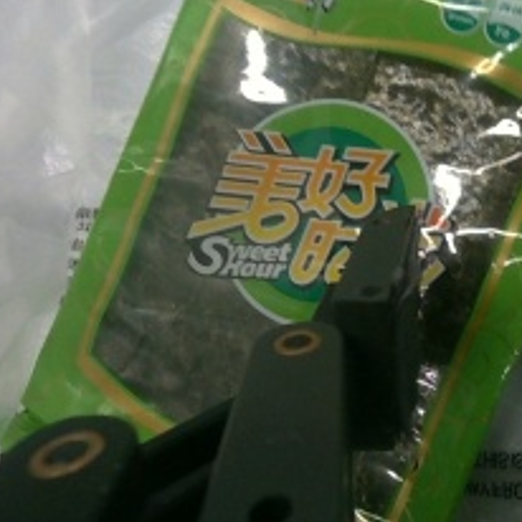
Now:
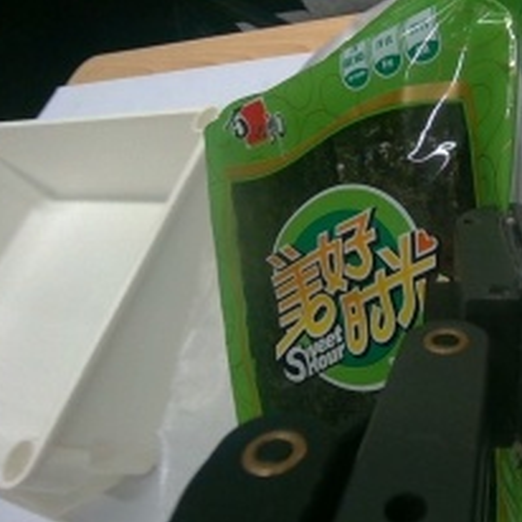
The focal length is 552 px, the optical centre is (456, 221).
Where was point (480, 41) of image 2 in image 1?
moved
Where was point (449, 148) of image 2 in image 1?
moved
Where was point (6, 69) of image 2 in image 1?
out of view
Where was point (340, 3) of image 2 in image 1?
out of view
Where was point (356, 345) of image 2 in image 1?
moved
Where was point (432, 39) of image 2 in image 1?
moved
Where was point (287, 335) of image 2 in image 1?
moved
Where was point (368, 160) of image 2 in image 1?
moved
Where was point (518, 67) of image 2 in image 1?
moved
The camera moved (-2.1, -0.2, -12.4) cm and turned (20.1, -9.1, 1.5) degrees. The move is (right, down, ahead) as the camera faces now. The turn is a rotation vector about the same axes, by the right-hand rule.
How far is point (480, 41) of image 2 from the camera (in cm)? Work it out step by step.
Same point in image 1: it moved, so can't triangulate
Depth by eye ≈ 12.4 cm
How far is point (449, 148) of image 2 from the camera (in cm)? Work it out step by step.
Same point in image 1: it moved, so can't triangulate
Depth by eye ≈ 12.9 cm
